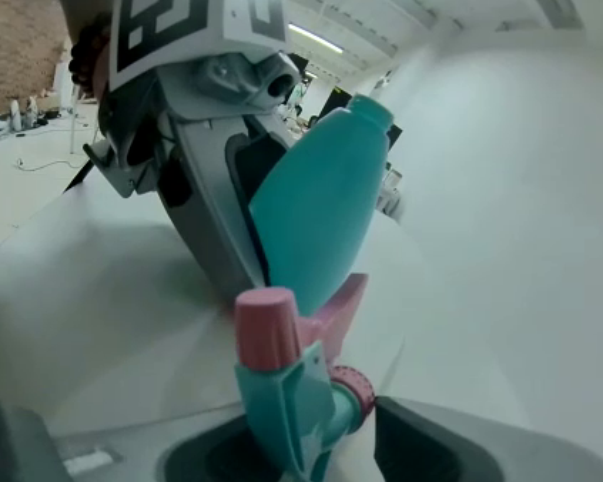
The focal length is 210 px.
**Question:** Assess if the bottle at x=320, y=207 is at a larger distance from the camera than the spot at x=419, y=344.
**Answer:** No.

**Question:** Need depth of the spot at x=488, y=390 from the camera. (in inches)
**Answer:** Around 6.8 in.

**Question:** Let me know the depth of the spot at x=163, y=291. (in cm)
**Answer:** About 14.2 cm.

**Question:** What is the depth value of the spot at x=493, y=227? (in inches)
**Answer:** Estimated at 34.7 in.

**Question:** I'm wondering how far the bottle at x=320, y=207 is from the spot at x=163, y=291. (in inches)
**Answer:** Close to 4.9 in.

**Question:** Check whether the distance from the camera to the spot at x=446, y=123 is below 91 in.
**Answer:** Yes.

